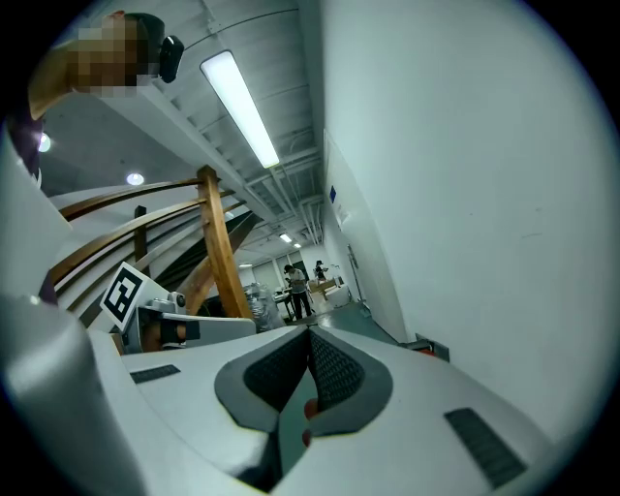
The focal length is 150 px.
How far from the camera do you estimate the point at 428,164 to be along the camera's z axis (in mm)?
385

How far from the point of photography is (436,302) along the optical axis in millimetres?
559

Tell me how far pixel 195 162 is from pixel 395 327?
2568 mm

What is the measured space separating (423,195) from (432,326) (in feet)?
2.302

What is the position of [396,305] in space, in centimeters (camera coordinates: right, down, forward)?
(71.0, 45.8, 104.1)

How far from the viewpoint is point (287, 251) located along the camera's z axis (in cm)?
425.7

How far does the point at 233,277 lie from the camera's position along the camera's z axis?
115.3 cm

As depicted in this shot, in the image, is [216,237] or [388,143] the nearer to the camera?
[388,143]

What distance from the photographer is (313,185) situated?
100.96 inches

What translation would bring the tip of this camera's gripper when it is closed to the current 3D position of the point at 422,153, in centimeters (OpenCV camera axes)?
(41.3, -39.6, 28.0)

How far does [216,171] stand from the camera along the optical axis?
1.382 m

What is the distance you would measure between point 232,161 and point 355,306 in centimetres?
336.6

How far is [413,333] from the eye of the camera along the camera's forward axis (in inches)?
33.20

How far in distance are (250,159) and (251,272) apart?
3.356 m

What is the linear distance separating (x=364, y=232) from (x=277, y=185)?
154.2 centimetres

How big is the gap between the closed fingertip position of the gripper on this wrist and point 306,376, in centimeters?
169.9

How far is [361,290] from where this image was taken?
2.178 metres

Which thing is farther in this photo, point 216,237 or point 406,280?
point 216,237

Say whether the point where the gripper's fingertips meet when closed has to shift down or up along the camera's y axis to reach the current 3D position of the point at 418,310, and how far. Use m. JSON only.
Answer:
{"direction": "down", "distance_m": 0.321}

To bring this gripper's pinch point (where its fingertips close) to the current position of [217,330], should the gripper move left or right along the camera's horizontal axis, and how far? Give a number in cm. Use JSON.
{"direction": "left", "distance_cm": 7.8}

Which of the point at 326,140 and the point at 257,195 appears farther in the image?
the point at 257,195

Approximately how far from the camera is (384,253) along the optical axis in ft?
3.360

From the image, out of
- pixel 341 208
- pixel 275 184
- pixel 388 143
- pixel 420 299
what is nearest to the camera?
pixel 388 143

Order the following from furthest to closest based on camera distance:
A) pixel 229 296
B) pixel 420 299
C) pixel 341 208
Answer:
pixel 341 208
pixel 229 296
pixel 420 299

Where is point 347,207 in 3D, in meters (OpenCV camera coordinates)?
(0.404, -0.443, 1.496)

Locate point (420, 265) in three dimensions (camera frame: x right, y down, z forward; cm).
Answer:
(56.5, 8.4, 63.2)

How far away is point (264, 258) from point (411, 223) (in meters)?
3.990
